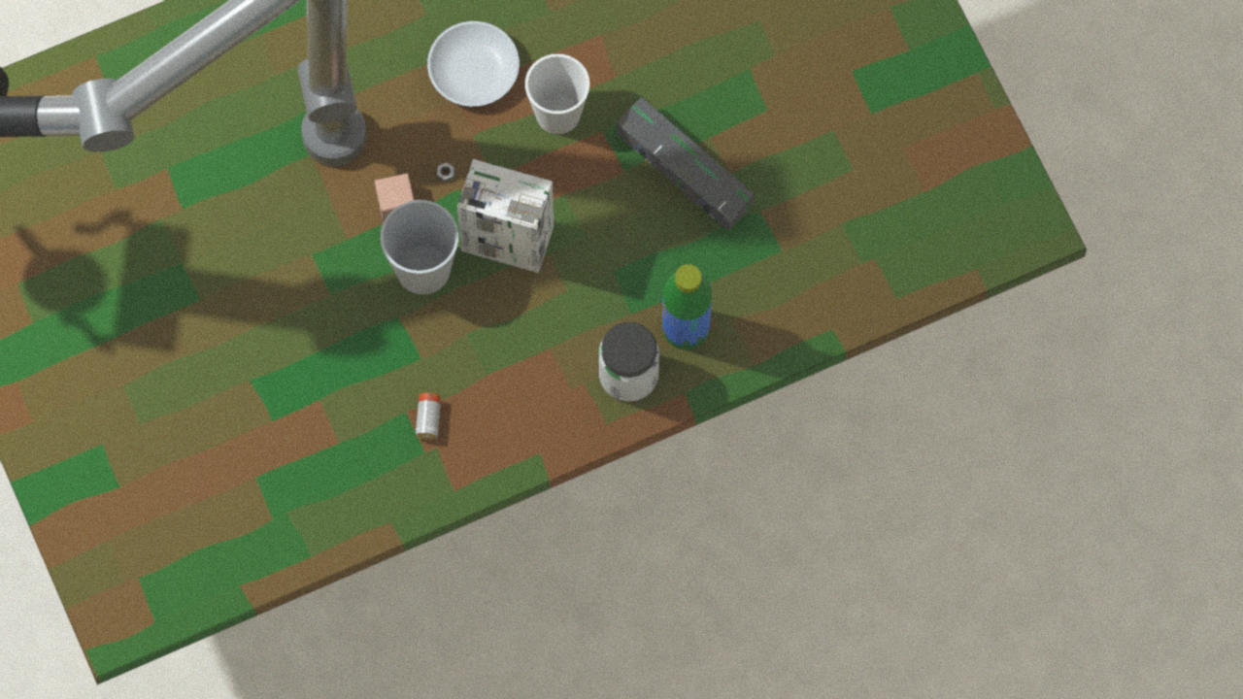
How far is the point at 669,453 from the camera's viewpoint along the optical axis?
243.31 inches

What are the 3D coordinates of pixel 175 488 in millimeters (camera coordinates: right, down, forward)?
(-524, 163, 5336)

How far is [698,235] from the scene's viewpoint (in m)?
5.44

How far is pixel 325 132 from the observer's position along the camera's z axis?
17.729 ft

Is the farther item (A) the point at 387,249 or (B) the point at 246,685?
(B) the point at 246,685

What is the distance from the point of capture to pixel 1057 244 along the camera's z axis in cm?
543.6

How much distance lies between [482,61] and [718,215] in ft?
1.15

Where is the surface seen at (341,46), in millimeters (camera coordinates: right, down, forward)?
(-319, -345, 5174)

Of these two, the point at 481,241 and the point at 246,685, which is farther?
the point at 246,685

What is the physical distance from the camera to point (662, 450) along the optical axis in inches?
243.36

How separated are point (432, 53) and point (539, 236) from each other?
0.31 m

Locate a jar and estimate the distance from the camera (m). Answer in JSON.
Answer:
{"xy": [628, 361], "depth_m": 5.283}

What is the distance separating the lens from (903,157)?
5472 mm

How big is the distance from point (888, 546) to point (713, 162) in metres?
0.90

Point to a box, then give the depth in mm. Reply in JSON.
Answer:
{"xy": [506, 216], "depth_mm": 5284}

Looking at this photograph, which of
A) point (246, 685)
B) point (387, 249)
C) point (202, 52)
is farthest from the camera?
point (246, 685)

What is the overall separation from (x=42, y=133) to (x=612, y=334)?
708 millimetres

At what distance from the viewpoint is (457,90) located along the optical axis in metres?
5.49

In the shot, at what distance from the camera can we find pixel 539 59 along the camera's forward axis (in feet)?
17.75
